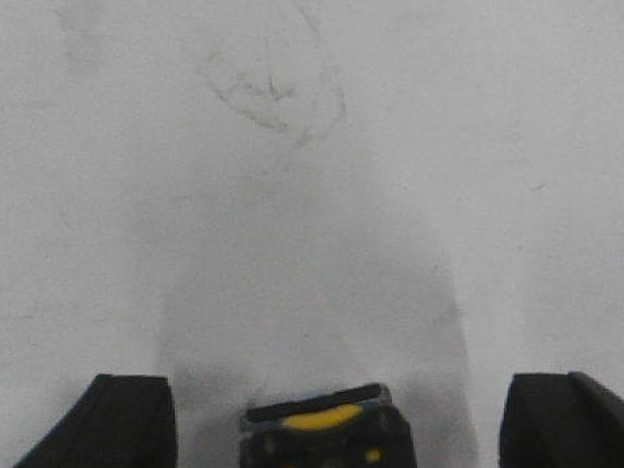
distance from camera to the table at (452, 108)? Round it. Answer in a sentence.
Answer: The z-distance from the camera to the table at (452, 108) is 0.16 metres.
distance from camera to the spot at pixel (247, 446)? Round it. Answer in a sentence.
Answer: The z-distance from the camera to the spot at pixel (247, 446) is 0.12 metres.
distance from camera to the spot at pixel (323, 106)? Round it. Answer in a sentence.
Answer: The z-distance from the camera to the spot at pixel (323, 106) is 0.16 metres.
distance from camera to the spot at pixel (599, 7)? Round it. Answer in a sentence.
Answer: The z-distance from the camera to the spot at pixel (599, 7) is 0.16 metres.
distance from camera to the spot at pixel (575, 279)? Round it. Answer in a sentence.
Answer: The z-distance from the camera to the spot at pixel (575, 279) is 0.16 metres.
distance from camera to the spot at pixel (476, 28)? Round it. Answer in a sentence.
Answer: The z-distance from the camera to the spot at pixel (476, 28) is 0.16 metres.
